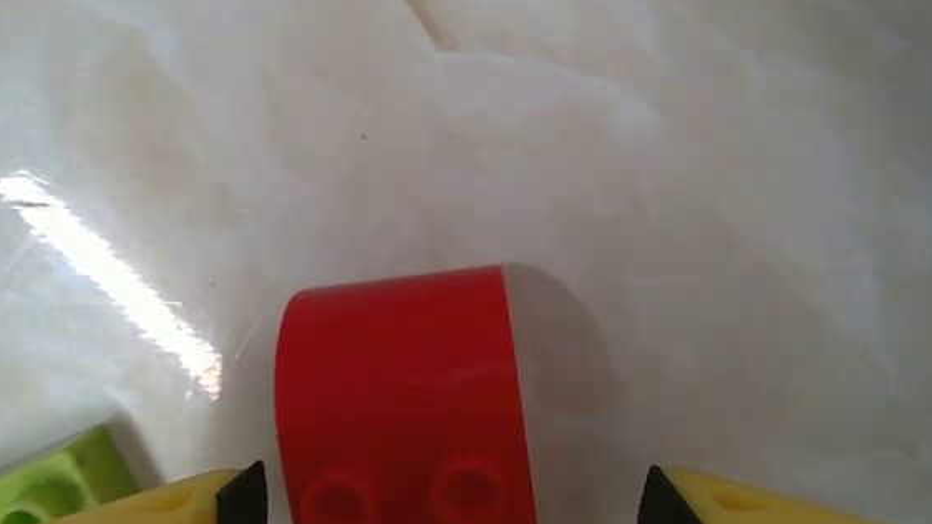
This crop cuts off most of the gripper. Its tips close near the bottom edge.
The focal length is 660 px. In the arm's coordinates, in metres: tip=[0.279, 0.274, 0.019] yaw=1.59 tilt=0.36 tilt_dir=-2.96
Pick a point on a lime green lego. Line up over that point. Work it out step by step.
Lime green lego: pixel (80, 473)
Going straight down, the gripper lands at: (452, 502)
Error right in the image ≈ -0.055 m
Error up in the image ≈ 0.003 m
Image right, in the arm's axes = (cos(yaw), sin(yaw)) = (cos(1.59), sin(1.59)) = (-0.019, 1.000)
Image up, in the arm's axes = (-sin(yaw), cos(yaw)) = (-1.000, -0.019)
Move = error right × image right + error up × image up = -0.055 × (-0.019, 1.000) + 0.003 × (-1.000, -0.019) = (-0.002, -0.055) m
New position = tip + move = (0.279, 0.274) + (-0.002, -0.055) = (0.277, 0.219) m
Distance to move = √((-0.002)² + (-0.055)²) = 0.055 m
Lined up before moving (within 0.02 m)? 0.055 ≥ 0.02, so no
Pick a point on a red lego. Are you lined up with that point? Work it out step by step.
Red lego: pixel (398, 397)
Going straight down, the gripper lands at: (452, 502)
Error right in the image ≈ -0.006 m
Error up in the image ≈ 0.020 m
Image right, in the arm's axes = (cos(yaw), sin(yaw)) = (cos(1.59), sin(1.59)) = (-0.019, 1.000)
Image up, in the arm's axes = (-sin(yaw), cos(yaw)) = (-1.000, -0.019)
Move = error right × image right + error up × image up = -0.006 × (-0.019, 1.000) + 0.020 × (-1.000, -0.019) = (-0.020, -0.006) m
New position = tip + move = (0.279, 0.274) + (-0.020, -0.006) = (0.259, 0.268) m
Distance to move = √((-0.020)² + (-0.006)²) = 0.021 m
Lined up (within 0.02 m)? 0.021 ≥ 0.02, so no
